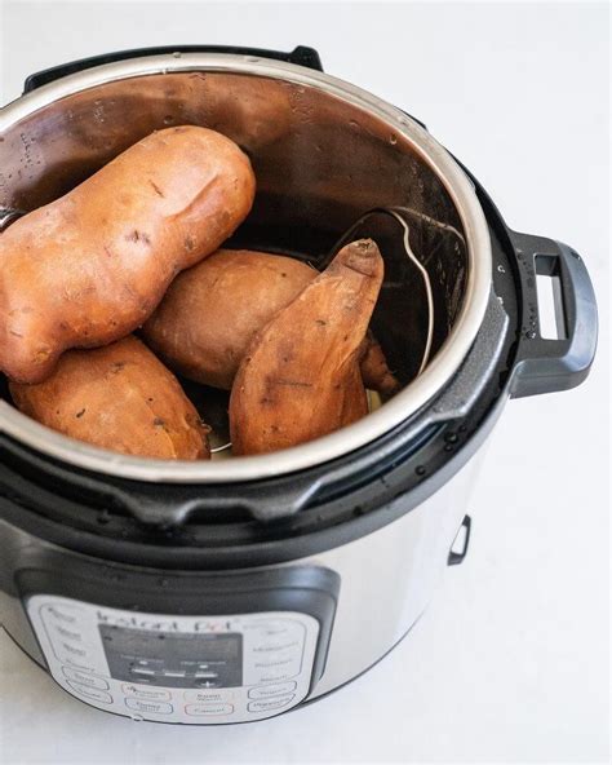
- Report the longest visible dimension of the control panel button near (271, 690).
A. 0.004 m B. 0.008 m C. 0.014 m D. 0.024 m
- D.
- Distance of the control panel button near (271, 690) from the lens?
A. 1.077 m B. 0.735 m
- B.
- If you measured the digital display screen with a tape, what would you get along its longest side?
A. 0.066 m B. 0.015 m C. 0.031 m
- A.
